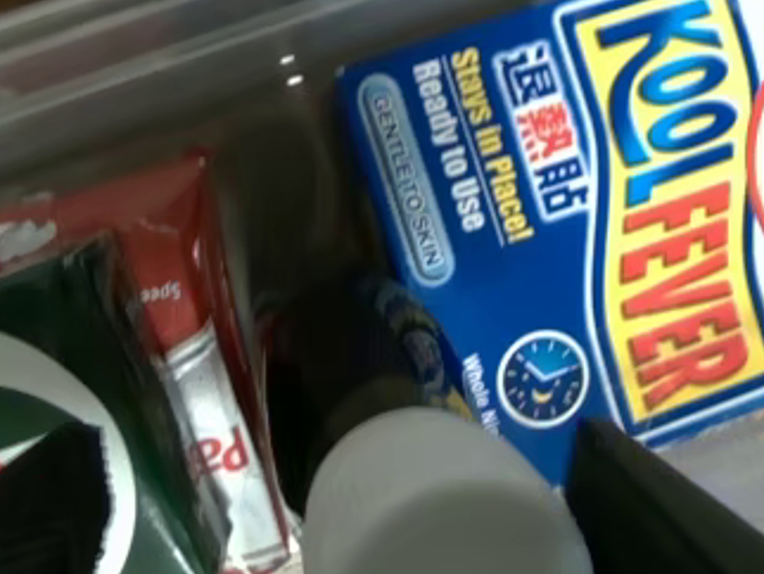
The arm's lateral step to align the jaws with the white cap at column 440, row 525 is 1.2 centimeters to the right.
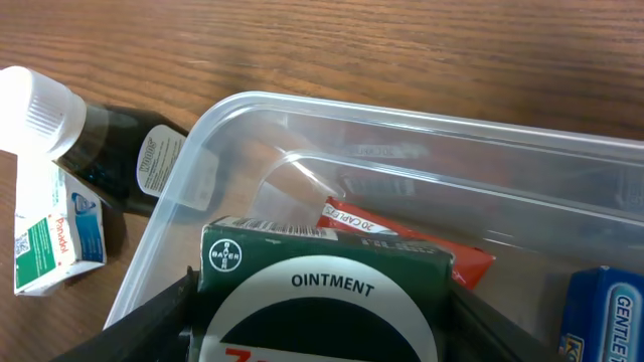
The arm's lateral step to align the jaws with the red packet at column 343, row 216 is 1.0 centimeters to the right.
